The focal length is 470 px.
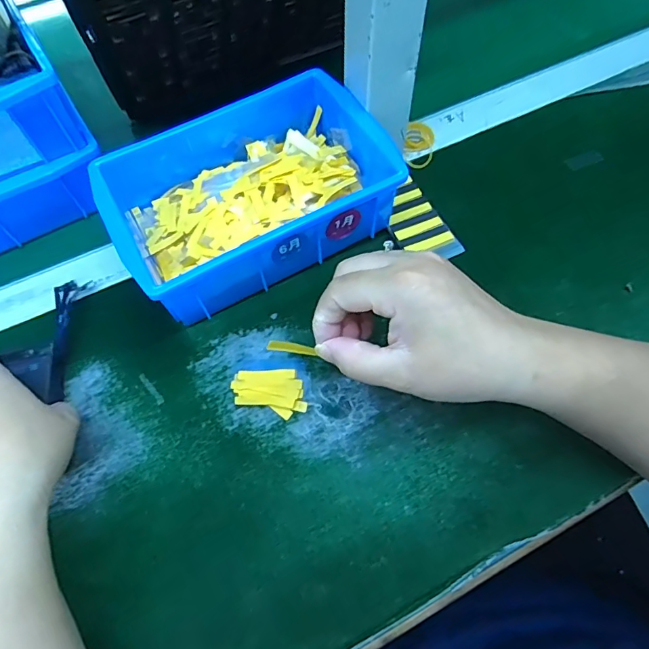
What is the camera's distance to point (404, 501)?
0.284m

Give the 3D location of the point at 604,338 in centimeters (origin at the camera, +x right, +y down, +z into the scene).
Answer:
(14.9, 0.7, 24.8)

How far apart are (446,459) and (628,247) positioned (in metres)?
0.228

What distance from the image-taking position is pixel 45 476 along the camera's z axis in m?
0.224

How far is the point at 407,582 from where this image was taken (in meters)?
0.265

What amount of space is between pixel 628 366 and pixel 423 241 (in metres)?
0.194

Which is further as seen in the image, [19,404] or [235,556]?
[235,556]

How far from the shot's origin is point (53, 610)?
0.206m

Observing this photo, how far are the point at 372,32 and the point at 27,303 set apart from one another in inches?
12.57

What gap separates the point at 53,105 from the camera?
1.047 ft

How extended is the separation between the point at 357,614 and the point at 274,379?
0.148 m

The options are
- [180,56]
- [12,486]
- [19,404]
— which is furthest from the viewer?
[180,56]

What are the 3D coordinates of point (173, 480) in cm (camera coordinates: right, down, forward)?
(-9.5, 9.8, 29.4)

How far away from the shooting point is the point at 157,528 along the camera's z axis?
28.0cm

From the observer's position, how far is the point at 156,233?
36.0 cm

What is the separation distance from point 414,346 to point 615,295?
219 millimetres

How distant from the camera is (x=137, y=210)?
38.6 centimetres

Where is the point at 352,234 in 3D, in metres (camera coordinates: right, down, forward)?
(0.022, -0.069, 0.358)

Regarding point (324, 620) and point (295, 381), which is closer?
point (324, 620)

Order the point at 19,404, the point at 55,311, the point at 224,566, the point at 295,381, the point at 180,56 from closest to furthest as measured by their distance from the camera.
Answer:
the point at 19,404, the point at 224,566, the point at 295,381, the point at 55,311, the point at 180,56

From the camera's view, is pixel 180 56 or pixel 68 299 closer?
pixel 68 299

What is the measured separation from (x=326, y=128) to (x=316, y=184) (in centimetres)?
7.0

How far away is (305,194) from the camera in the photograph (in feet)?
1.177
